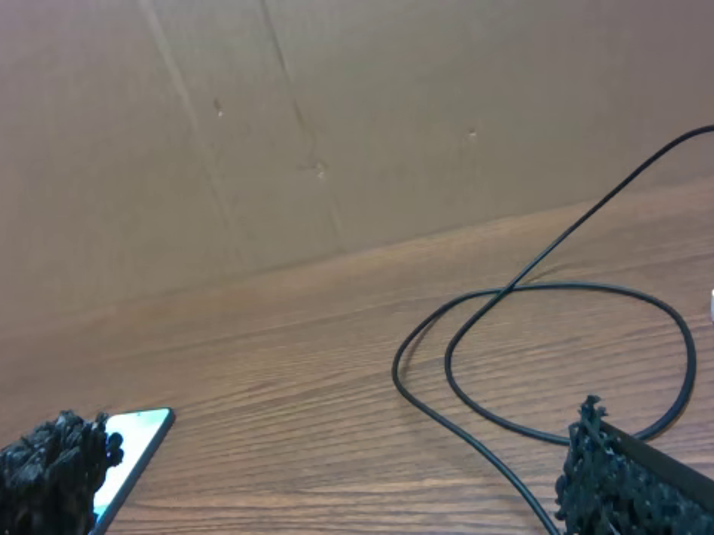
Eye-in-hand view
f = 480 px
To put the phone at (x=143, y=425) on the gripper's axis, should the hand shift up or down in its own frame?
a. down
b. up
a.

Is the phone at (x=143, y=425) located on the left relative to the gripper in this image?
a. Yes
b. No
a.

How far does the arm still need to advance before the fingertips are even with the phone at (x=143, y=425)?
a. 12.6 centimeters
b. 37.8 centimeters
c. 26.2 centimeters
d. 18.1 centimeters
c.

